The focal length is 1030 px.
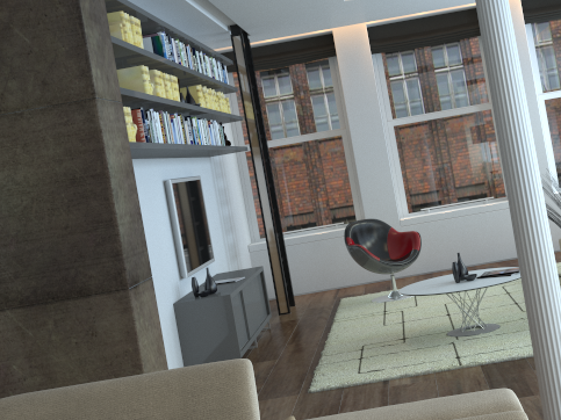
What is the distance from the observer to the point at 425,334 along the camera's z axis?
804 cm

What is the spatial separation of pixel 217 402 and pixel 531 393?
10.5 feet

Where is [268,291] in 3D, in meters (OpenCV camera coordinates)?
(-0.13, 0.96, 12.22)

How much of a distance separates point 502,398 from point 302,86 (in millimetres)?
9628

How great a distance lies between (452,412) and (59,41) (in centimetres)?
326

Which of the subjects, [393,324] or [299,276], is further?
[299,276]

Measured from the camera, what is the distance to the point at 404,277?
12019mm

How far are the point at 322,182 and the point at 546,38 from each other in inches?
126

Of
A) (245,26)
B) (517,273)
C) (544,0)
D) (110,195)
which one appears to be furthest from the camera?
(544,0)

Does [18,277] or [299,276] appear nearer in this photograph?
[18,277]

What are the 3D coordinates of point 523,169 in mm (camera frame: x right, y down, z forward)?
(1164, -191, 4871)

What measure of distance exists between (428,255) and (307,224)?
152 centimetres

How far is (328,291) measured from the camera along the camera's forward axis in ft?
39.5

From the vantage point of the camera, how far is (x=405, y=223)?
12003 millimetres

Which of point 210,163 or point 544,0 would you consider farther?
point 544,0

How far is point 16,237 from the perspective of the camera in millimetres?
5479

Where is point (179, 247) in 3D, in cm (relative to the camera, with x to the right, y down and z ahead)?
(-81, 30, 842)

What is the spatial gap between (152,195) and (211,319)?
3.47 feet

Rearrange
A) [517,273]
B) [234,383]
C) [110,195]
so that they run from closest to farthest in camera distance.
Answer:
[234,383], [110,195], [517,273]

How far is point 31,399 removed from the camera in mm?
3101

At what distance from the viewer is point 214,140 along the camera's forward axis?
8.90 meters

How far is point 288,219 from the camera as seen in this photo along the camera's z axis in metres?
12.5

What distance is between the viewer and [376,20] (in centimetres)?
1168
